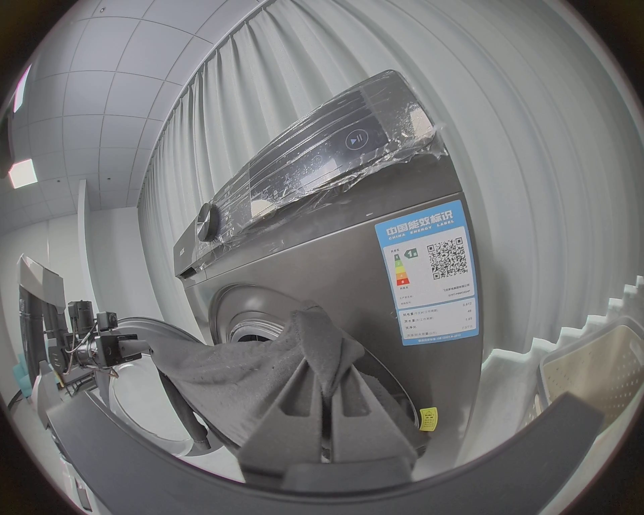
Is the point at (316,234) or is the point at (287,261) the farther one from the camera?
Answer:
The point at (287,261).
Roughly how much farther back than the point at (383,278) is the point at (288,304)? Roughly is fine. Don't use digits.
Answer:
Seven centimetres.
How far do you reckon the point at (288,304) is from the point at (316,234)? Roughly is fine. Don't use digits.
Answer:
Ten centimetres.
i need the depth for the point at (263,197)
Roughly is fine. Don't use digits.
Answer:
Eighteen centimetres.
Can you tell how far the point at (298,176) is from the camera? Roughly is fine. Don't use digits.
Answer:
Fifteen centimetres.
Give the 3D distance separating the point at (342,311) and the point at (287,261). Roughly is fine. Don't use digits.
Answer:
Eight centimetres.
